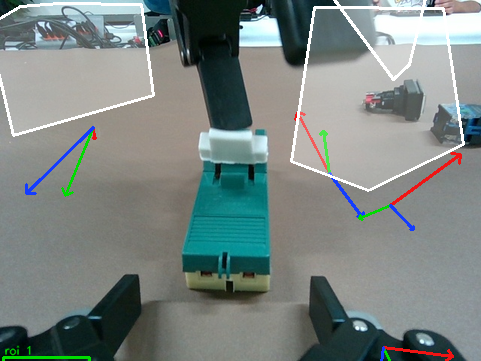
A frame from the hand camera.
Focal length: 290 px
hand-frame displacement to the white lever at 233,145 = 5 mm right, 84 mm up, 14 mm forward.
